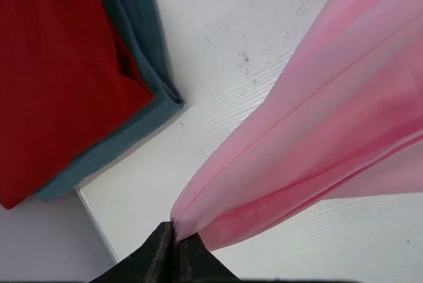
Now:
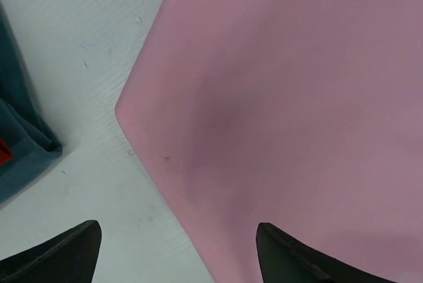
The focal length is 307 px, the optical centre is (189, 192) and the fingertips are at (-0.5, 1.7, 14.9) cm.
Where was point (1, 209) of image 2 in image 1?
[137, 149]
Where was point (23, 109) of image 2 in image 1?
[160, 73]
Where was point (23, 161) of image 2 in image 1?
[158, 108]
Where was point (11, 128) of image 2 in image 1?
[153, 83]
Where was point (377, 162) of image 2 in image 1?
out of view
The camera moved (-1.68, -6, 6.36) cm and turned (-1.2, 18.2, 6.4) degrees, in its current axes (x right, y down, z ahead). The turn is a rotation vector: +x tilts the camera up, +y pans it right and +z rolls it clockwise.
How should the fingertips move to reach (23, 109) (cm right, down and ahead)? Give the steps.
Match in image 1: (160, 73)
Lens distortion: small
With the camera's turn undone = (160, 73) rotated by (1.2, -18.2, -6.4) degrees = (39, 64)
Shift in y = 64 - 109 = -45 px
Pixels from centre = 64 - 192 = -128 px
Depth = (focal length × move down - pixels from centre × move ahead) / shift = (307 × (-6) - (-128) × 6.36) / (-45) = (-1842 - (-814.08)) / (-45) = -1027.92 / (-45) = 22.8 cm
Right of the camera ≈ -12.5 cm
Down from the camera ≈ -6.3 cm
Offset = (right, down, depth) - fingertips = (-12.5, -6.3, 22.8) - (-0.5, 1.7, 14.9) = (-12.0, -8.0, 7.9) cm
Is that point where the fingertips would close? no
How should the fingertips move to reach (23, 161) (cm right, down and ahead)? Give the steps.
Match in image 1: (158, 108)
Lens distortion: small
With the camera's turn undone = (158, 108) rotated by (1.2, -18.2, -6.4) degrees = (41, 103)
Shift in y = 103 - 161 = -58 px
Pixels from centre = 103 - 192 = -89 px
Depth = (focal length × move down - pixels from centre × move ahead) / shift = (307 × (-6) - (-89) × 6.36) / (-58) = (-1842 - (-566.04)) / (-58) = -1275.96 / (-58) = 22.0 cm
Right of the camera = (x - centre x) × depth / focal length = (23 - 189) × 22.0 / 307 = -11.9 cm
Down from the camera = (y - centre y) × depth / focal length = (161 - 192) × 22.0 / 307 = -2.2 cm
Offset = (right, down, depth) - fingertips = (-11.9, -2.2, 22.0) - (-0.5, 1.7, 14.9) = (-11.4, -3.9, 7.1) cm
Is that point where the fingertips would close? no
